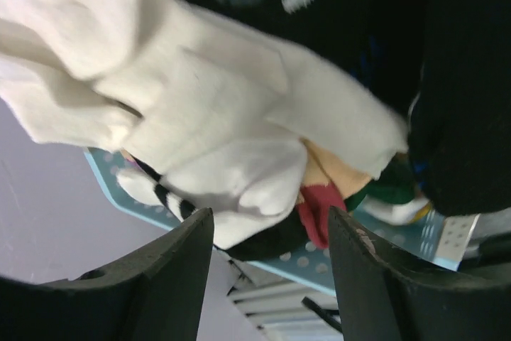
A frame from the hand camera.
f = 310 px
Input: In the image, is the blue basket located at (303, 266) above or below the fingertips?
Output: Below.
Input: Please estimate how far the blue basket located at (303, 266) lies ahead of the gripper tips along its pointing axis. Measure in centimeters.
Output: 0.9 cm.
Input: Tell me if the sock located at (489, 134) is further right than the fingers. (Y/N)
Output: Y.
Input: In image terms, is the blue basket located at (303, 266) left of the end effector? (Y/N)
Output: N.
